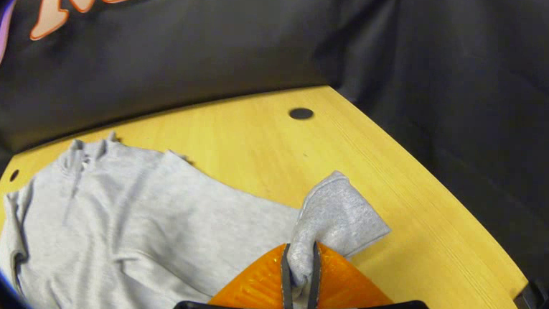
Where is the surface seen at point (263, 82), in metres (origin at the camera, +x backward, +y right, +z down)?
(-0.554, -0.030, -0.203)

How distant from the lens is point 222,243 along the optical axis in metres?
0.240

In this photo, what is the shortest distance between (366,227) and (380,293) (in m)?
0.075

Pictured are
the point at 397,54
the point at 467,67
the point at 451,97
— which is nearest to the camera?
the point at 467,67

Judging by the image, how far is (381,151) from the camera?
1.243 feet

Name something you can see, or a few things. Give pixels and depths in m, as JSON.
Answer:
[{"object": "garment", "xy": [130, 223], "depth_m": 0.237}, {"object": "table", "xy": [418, 223], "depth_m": 0.249}]

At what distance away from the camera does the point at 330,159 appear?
14.40 inches

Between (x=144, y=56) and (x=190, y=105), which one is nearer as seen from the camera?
(x=144, y=56)

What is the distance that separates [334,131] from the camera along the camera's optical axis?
1.433 feet

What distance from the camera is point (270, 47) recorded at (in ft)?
1.624

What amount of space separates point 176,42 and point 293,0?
0.293 metres

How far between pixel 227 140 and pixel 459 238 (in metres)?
0.420

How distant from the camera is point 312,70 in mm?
573

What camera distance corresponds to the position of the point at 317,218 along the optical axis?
0.153 m

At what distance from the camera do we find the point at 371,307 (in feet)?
0.205

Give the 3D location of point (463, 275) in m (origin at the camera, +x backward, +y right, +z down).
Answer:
(-0.169, 0.222, 0.172)

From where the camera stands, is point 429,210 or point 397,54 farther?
point 397,54

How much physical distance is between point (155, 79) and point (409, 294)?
61.7 centimetres
